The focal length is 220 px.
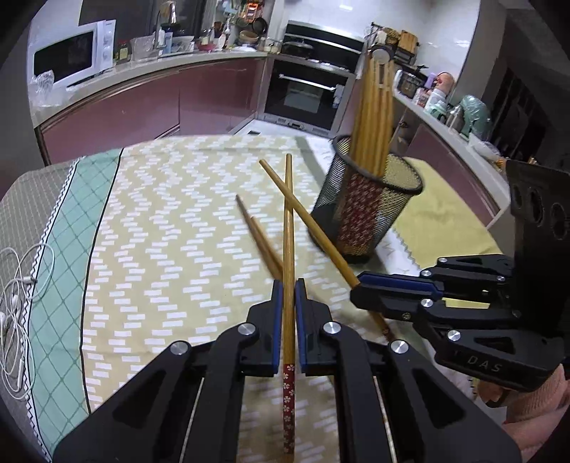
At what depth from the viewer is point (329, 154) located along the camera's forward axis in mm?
344

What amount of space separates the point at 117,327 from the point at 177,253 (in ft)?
0.287

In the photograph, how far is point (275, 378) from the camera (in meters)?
0.129

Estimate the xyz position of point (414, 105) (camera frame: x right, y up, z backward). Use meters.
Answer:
(0.810, 0.790, -1.053)

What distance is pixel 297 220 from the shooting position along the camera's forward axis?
238 millimetres

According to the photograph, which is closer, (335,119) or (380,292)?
(380,292)

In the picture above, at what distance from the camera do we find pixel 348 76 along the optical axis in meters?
1.670

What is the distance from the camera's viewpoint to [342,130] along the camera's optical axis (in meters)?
2.095

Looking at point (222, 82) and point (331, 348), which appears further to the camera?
point (222, 82)

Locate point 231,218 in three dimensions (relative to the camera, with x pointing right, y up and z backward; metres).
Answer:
(-0.057, 0.012, -0.220)

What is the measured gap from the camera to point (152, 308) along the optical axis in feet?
0.460

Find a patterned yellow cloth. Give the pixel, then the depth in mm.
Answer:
(171, 228), 194 mm

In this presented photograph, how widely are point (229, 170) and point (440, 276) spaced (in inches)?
10.26

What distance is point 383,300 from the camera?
0.388 ft

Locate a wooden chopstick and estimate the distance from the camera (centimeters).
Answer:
(288,228), 15.7 centimeters

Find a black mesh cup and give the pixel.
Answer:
[363,207]

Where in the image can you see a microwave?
[71,57]

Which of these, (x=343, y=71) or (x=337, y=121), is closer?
(x=343, y=71)

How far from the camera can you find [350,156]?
190mm

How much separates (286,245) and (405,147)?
61.11 inches

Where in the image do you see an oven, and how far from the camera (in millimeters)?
(303, 93), 1932 millimeters

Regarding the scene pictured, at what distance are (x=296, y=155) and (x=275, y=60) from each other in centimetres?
210.9
